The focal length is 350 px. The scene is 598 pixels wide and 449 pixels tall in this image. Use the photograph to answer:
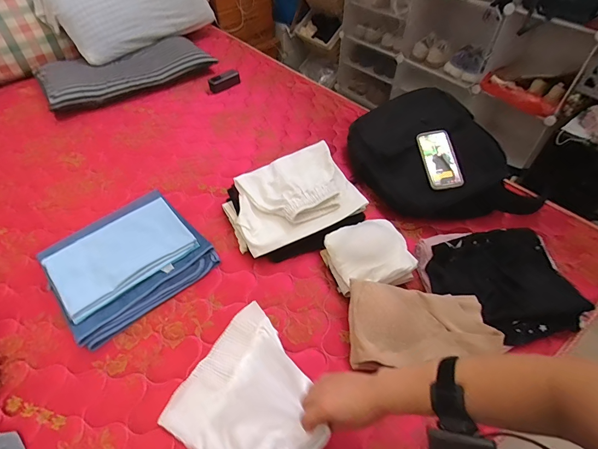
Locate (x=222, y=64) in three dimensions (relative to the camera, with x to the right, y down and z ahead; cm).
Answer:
(-35.9, -74.7, 161.3)

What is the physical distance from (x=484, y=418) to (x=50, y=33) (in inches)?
76.89

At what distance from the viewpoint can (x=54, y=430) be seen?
0.621m

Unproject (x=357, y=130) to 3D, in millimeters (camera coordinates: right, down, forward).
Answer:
(173, -283, 1058)

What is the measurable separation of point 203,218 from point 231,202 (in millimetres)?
99

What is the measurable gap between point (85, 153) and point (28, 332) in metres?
0.660

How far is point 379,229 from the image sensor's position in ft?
2.708

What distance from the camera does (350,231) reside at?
834 mm

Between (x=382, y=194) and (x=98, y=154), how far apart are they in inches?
37.75

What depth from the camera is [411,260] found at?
0.792 metres

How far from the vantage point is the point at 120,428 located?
62.2cm

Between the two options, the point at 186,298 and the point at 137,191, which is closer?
the point at 186,298

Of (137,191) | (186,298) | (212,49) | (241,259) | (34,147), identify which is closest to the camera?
(186,298)

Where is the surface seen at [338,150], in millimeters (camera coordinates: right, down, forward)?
(135, -254, 1214)

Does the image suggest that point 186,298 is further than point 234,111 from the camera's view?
No

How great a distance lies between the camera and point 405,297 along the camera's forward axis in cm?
74.8

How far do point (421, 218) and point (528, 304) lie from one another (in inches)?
12.24

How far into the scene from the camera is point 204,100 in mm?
1426

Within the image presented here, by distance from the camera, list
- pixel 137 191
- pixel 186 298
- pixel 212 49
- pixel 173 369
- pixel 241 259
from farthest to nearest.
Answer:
pixel 212 49 > pixel 137 191 > pixel 241 259 > pixel 186 298 > pixel 173 369

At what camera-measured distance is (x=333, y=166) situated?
0.924m

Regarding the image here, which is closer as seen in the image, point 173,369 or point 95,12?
point 173,369

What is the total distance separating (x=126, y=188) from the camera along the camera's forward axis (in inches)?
41.87

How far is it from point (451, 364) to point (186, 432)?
1.519 ft
